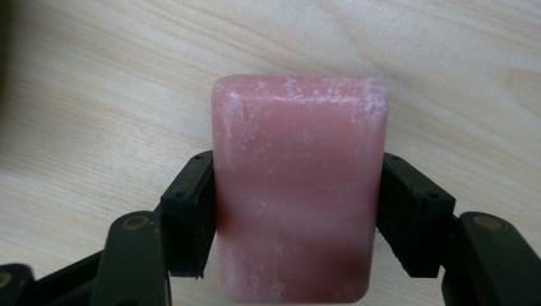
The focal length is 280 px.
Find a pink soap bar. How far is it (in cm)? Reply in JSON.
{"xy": [299, 125], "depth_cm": 7.5}
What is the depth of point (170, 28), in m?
0.110
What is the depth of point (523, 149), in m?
0.111
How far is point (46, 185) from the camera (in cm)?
12.9
